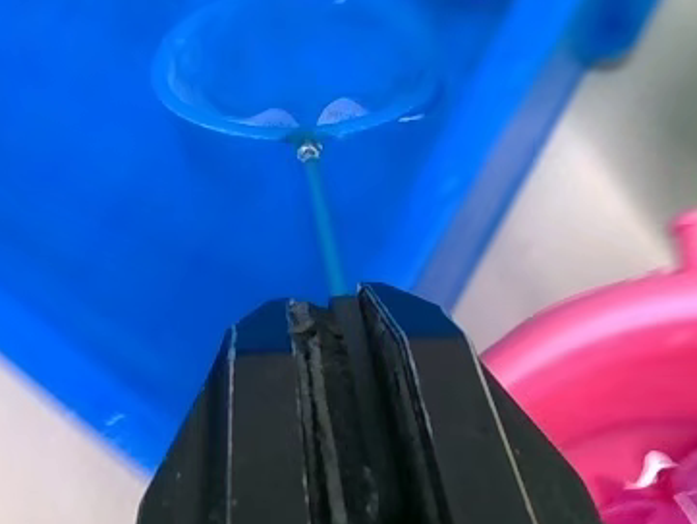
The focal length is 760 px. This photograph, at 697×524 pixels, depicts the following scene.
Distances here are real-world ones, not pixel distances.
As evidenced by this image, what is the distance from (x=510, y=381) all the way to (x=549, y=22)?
6.7cm

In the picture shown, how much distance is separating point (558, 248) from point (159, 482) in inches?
6.55

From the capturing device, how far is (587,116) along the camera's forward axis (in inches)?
8.61

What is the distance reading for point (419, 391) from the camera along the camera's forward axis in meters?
0.067

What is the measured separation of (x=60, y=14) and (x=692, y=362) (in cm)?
22.6

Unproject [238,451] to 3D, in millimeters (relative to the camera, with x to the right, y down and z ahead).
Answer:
(-9, 15, 61)

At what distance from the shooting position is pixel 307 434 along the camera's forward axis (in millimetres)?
65

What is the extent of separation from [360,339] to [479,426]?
0.064 ft

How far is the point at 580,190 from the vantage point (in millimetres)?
214

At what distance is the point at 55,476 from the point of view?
22.9 cm

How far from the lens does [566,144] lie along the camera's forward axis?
0.217 metres

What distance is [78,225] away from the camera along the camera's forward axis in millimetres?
228

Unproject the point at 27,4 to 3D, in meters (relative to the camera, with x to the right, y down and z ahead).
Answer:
(-0.117, -0.094, 0.266)

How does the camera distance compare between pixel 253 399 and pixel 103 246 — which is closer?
pixel 253 399

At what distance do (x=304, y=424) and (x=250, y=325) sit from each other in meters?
0.017

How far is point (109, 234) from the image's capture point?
8.78 inches

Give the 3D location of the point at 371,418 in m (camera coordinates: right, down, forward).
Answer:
(0.002, 0.014, 0.070)

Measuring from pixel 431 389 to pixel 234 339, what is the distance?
0.021 meters

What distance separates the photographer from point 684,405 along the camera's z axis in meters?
0.161
